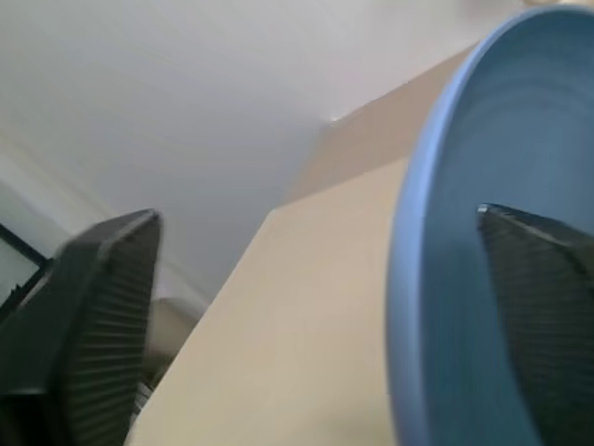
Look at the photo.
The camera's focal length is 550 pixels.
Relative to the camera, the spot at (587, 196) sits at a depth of 16.4 centimetres.
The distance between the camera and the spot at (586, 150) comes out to 16.5 centimetres.
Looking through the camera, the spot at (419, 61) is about 74.0 centimetres away.
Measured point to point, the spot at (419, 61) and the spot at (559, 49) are 62.1 centimetres apart.
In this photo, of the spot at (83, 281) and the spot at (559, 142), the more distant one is the spot at (559, 142).
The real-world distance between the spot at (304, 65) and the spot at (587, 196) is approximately 70.3 centimetres.
